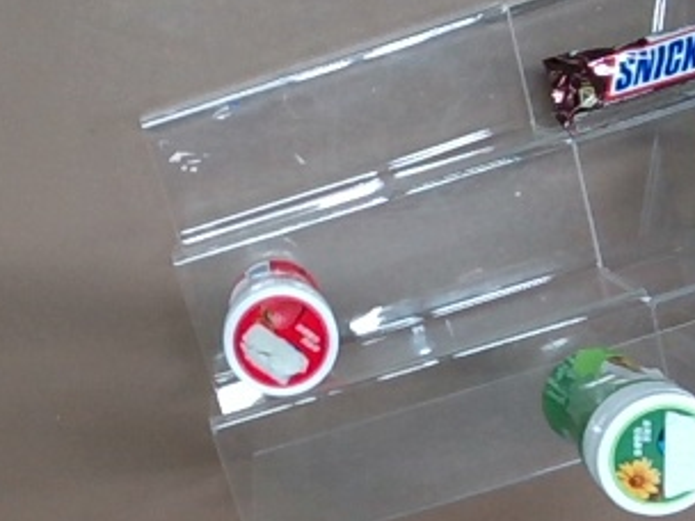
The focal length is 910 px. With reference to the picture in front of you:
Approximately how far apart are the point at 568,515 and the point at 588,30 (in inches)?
12.21

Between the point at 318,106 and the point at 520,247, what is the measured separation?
0.510ft

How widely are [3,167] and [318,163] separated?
0.195 metres

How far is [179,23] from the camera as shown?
1.787ft

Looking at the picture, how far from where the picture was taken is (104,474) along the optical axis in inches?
22.91

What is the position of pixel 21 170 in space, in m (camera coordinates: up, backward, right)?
(0.056, -0.549, -0.202)

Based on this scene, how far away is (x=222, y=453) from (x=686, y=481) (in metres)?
0.279

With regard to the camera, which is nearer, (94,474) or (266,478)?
(266,478)

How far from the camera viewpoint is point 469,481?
0.501 m

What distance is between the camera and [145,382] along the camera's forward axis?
577 millimetres

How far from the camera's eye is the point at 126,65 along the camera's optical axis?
0.545 metres

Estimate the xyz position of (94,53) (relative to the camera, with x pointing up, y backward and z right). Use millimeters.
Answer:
(125, -542, -152)

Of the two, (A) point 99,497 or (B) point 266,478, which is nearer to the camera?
(B) point 266,478

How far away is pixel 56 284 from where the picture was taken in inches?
22.09

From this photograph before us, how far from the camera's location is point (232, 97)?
0.549 metres

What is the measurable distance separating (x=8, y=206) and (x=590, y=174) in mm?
364

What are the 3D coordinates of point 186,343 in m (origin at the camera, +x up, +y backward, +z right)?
(-0.054, -0.576, -0.104)

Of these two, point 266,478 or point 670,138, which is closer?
point 266,478

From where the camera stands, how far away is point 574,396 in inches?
15.91

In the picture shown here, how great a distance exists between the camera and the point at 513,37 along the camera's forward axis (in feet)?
1.842

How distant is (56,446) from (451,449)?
261 millimetres
